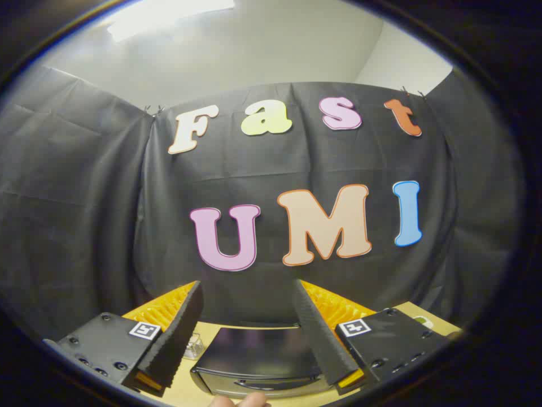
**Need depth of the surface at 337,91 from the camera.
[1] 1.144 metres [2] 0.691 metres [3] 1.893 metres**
2

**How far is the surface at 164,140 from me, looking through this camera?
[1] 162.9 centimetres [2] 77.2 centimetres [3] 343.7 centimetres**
2

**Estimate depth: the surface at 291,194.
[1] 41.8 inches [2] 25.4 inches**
2

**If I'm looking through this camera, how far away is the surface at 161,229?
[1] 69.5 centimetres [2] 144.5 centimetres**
1

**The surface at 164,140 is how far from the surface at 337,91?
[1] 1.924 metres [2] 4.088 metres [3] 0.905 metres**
3

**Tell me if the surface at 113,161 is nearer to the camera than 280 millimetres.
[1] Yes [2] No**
2

